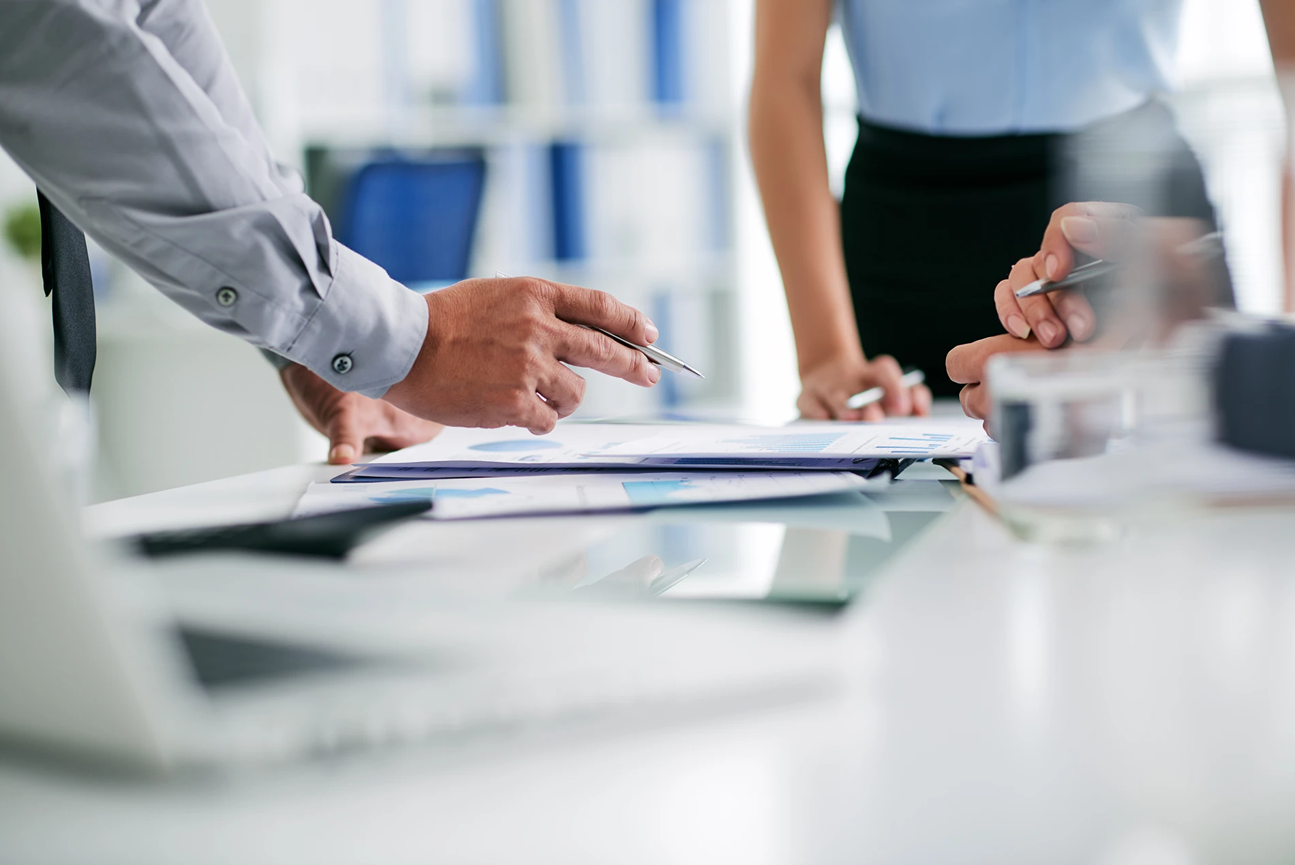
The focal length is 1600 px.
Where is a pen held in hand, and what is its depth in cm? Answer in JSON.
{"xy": [645, 349], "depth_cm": 94.5}
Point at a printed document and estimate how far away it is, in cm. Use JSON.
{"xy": [575, 492], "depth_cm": 83.1}
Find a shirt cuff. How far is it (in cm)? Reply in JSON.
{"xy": [362, 328], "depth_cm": 91.9}
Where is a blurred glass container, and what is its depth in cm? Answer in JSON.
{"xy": [1097, 433], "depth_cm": 71.4}
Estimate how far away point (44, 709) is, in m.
0.488
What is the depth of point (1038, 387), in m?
0.713
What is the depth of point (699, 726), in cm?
51.5
